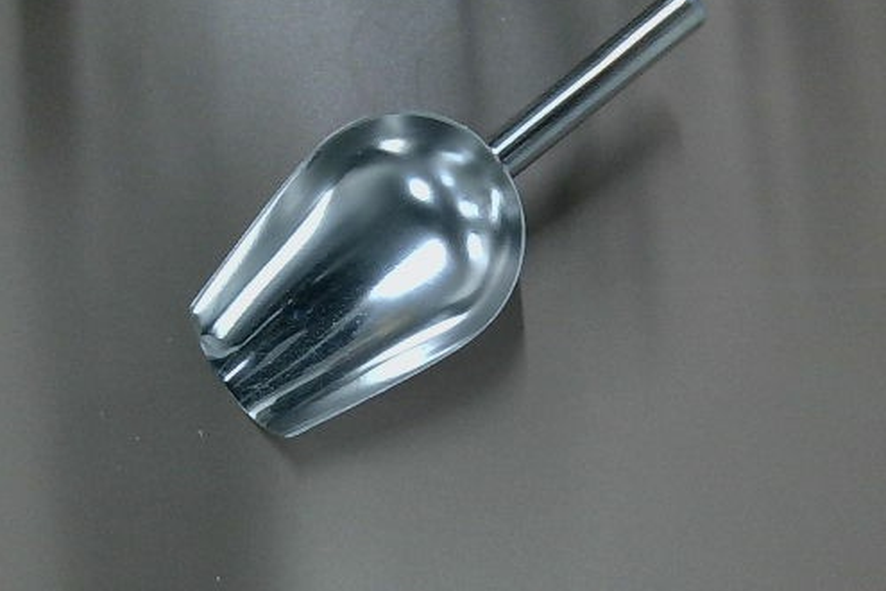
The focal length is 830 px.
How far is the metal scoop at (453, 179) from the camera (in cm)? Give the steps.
Physical span ~ 7.6 cm
Edges: (414, 114), (516, 284)
Span in pixels = sqrt((516 - 414)**2 + (284 - 114)**2) = 198 px
Distance from the camera = focal length * physical span / span in pixels = 830 * 7.6 / 198 = 31.9 cm
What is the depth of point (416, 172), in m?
0.323
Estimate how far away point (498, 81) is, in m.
0.359
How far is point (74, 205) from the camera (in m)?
0.360
